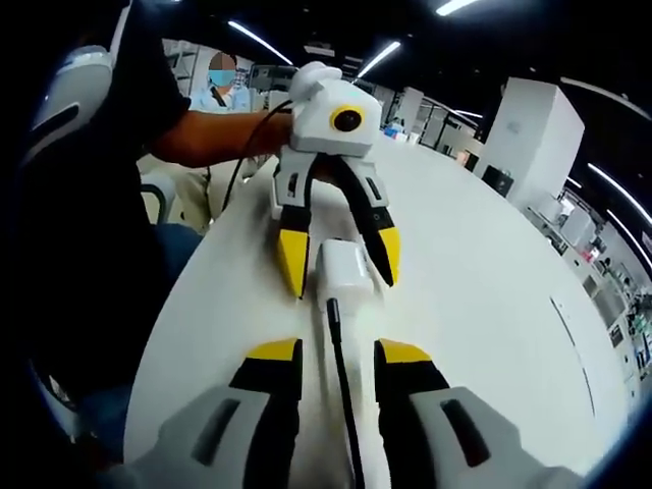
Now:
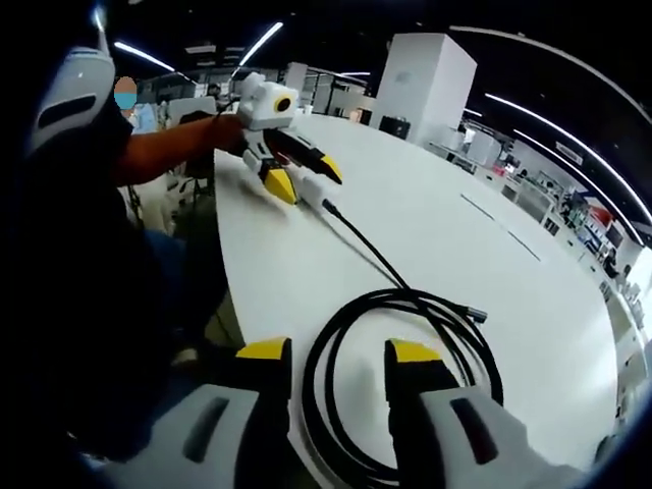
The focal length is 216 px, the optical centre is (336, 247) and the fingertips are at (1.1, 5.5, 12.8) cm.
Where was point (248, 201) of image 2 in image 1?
[262, 254]
